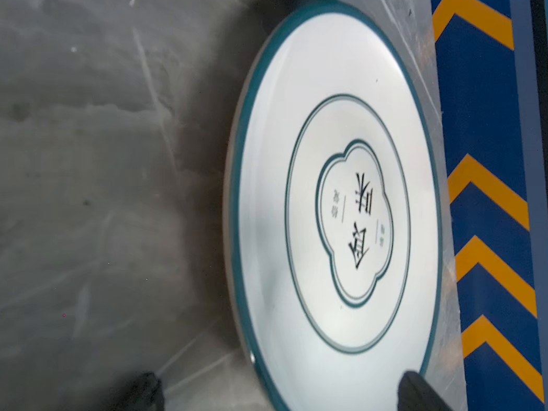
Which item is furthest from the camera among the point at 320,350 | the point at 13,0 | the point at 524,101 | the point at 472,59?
the point at 472,59

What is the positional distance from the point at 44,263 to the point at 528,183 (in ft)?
1.307

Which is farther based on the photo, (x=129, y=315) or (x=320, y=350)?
(x=320, y=350)

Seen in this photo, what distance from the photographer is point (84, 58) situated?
90 millimetres

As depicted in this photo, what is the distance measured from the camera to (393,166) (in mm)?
212

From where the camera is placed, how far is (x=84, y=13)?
90mm

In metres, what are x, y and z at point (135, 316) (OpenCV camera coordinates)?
(-0.038, 0.028, 0.098)

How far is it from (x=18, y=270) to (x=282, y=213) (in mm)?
83

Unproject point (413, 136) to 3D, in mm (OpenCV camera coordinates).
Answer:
(88, -41, 219)

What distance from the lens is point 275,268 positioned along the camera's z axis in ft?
0.423

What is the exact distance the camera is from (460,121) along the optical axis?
370 mm

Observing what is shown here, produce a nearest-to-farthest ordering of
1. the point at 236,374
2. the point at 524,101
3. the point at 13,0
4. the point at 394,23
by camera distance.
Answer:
the point at 13,0 → the point at 236,374 → the point at 394,23 → the point at 524,101

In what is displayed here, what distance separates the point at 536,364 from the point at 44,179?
0.452 metres

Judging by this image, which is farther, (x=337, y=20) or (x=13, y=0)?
(x=337, y=20)

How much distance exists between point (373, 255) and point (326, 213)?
48mm

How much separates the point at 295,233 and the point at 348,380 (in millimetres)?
69

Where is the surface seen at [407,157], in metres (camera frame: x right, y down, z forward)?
(0.084, -0.029, 0.220)

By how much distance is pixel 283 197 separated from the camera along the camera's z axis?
13.7cm

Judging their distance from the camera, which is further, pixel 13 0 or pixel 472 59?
pixel 472 59

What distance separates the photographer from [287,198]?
0.138 m

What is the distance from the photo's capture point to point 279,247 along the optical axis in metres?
0.133

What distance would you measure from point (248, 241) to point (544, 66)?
36.0 centimetres

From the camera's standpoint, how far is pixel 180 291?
10.9cm
